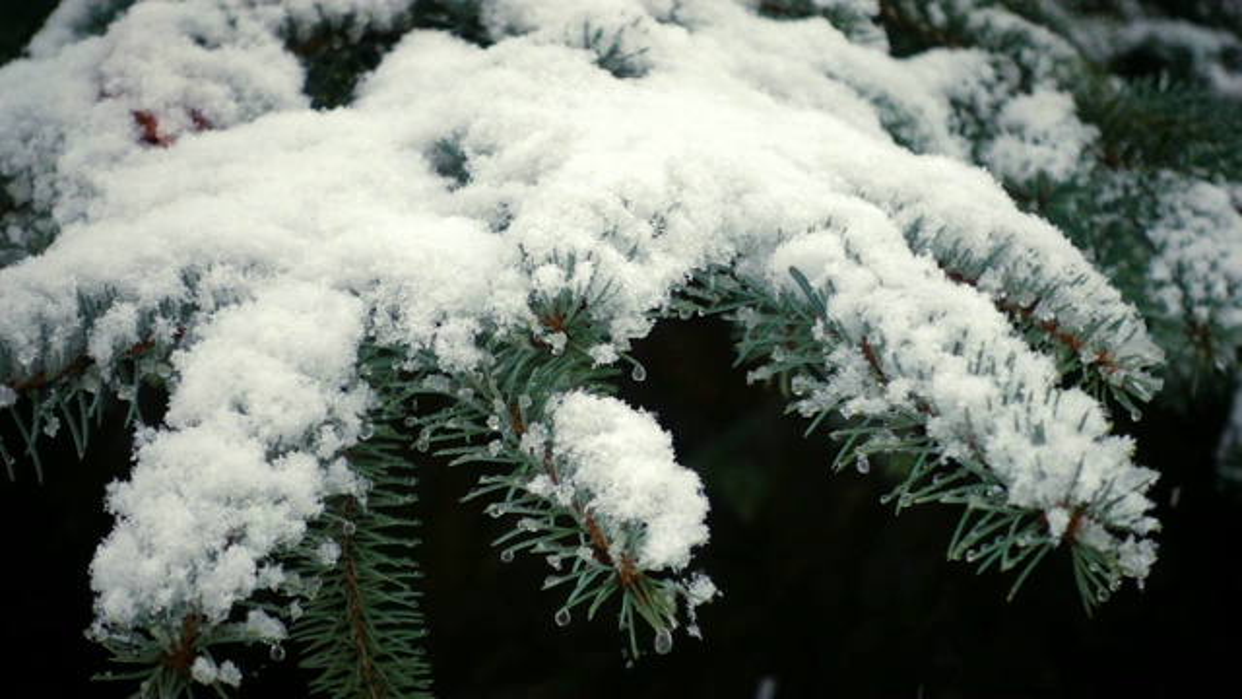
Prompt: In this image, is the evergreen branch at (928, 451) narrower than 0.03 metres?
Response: no

